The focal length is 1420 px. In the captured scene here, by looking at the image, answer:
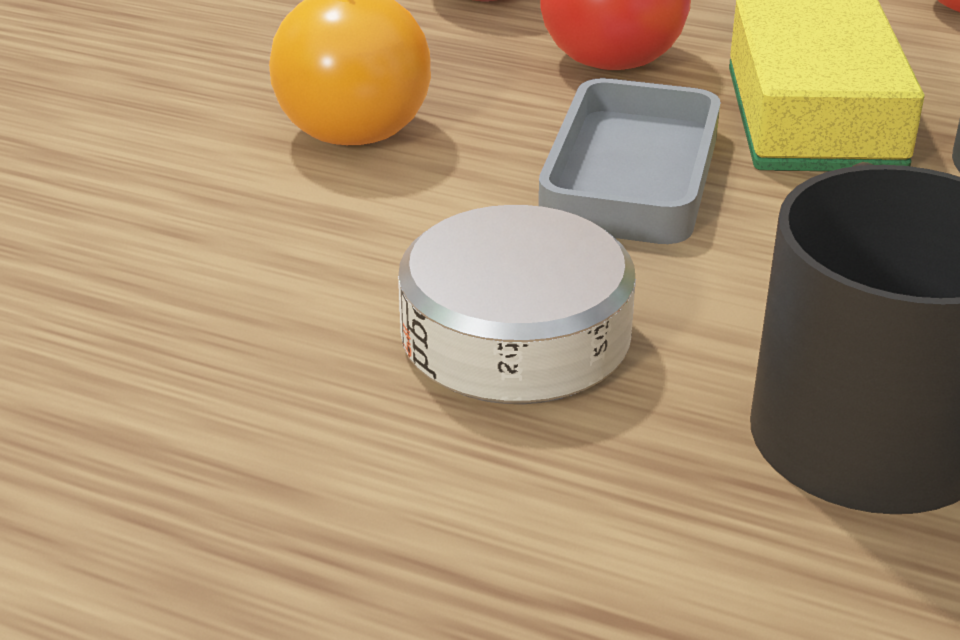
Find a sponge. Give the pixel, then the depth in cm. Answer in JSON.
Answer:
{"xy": [822, 85], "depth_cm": 61.0}

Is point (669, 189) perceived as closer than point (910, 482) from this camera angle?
No

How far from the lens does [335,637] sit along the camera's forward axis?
16.09 inches

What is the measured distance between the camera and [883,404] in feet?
1.397

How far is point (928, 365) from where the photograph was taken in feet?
1.361

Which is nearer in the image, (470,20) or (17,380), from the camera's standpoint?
(17,380)

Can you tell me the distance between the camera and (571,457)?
1.550ft

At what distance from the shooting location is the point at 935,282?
48.2 centimetres

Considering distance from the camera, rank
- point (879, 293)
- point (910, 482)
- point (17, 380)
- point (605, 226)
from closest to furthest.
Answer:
point (879, 293)
point (910, 482)
point (17, 380)
point (605, 226)

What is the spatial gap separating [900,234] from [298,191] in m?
0.261

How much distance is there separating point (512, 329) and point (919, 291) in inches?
5.57

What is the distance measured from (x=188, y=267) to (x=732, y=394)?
0.221m

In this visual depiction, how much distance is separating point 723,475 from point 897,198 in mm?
109

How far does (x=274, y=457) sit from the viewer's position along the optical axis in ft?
1.551

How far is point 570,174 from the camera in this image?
62.0 centimetres

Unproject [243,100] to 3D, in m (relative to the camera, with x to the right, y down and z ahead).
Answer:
(-0.114, -0.106, 0.685)

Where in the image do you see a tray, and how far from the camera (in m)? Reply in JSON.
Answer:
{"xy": [633, 158], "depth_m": 0.631}

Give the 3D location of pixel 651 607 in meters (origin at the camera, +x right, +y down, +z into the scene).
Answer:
(0.051, 0.085, 0.418)

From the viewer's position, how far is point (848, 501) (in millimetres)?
451
